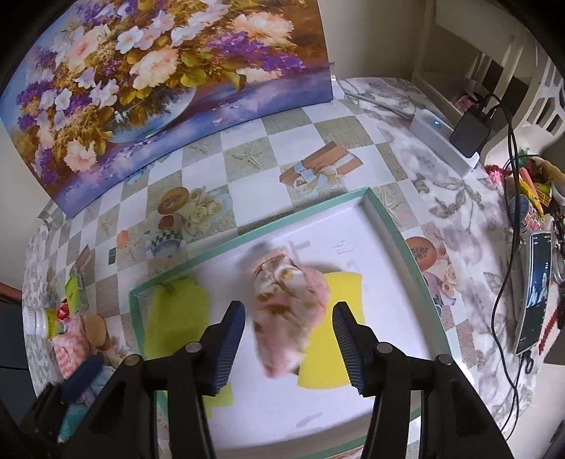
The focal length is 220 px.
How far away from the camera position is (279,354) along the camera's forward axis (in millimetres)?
130

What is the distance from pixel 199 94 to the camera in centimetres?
23.5

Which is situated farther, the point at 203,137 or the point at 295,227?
the point at 203,137

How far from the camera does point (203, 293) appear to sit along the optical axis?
20.7cm

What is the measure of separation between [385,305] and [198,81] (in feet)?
1.200

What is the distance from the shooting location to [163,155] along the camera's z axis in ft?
0.973

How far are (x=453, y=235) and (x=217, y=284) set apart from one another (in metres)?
0.281

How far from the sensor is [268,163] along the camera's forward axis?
0.259 m

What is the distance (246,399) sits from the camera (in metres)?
0.181

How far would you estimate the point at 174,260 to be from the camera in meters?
0.238

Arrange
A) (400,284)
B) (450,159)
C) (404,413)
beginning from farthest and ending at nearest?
1. (450,159)
2. (400,284)
3. (404,413)

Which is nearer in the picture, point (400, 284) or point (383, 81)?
point (400, 284)

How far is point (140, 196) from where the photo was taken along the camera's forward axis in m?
0.279

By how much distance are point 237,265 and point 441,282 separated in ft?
0.738

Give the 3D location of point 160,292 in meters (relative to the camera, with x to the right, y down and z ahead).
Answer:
(-0.137, 0.048, 0.204)

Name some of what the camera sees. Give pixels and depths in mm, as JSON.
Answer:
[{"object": "pink floral cloth", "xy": [288, 307], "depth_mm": 148}, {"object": "yellow sponge", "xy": [325, 350], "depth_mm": 171}]

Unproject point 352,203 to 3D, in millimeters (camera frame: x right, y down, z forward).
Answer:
(70, -48, 221)

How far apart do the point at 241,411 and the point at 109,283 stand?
25.7 cm
